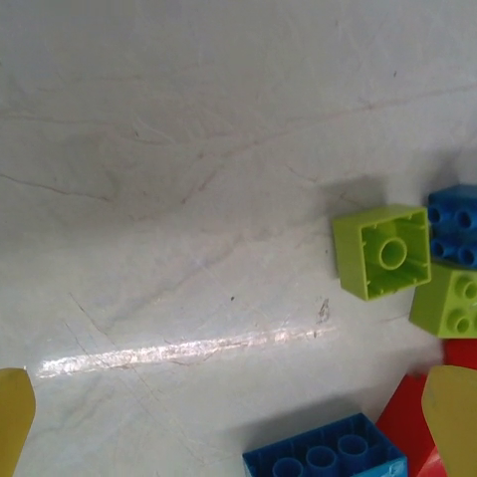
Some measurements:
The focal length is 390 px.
> Rotate this image 180 degrees: would the blue brick seen at 346,448 then appear higher than the lime brick seen at 381,243? Answer in JSON.
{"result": "yes"}
> Which side should I shove the blue brick seen at 346,448 from, right or left, so it slides out of the frame across the closer side edge? Answer in JSON.
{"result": "left"}
